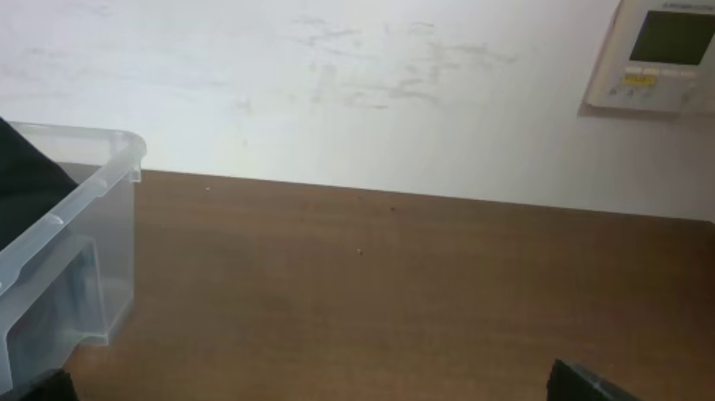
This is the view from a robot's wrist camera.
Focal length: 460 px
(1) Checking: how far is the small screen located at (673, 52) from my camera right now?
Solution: Roughly 51.7 centimetres
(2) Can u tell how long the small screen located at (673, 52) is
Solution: Roughly 7.9 centimetres
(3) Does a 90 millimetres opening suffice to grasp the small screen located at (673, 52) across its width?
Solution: Yep
